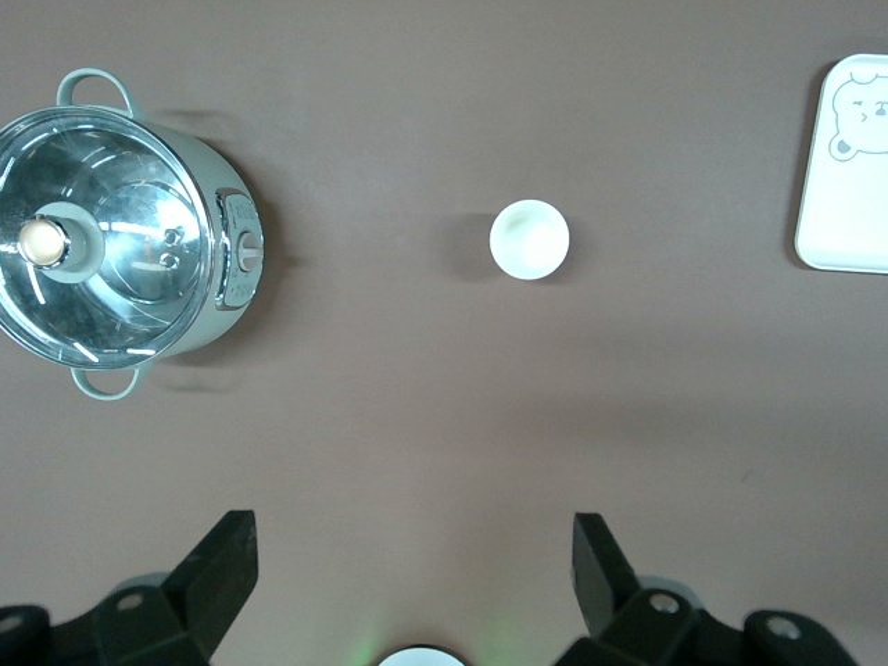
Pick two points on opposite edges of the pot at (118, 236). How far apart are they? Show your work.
True size ≈ 25.9 cm
Edges: (26, 348), (188, 134)
Size in the image = √((188 - 26)² + (348 - 134)²) = 268 px
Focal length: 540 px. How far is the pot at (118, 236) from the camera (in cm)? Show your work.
Depth = focal length · true size / size in the image = 540 · 25.9 / 268 = 52.2 cm
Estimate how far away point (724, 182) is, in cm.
58.7
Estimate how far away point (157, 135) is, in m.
0.480
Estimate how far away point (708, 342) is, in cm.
61.7
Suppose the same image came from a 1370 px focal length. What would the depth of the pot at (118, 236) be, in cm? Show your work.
Depth = focal length · true size / size in the image = 1370 · 25.9 / 268 = 132.4 cm
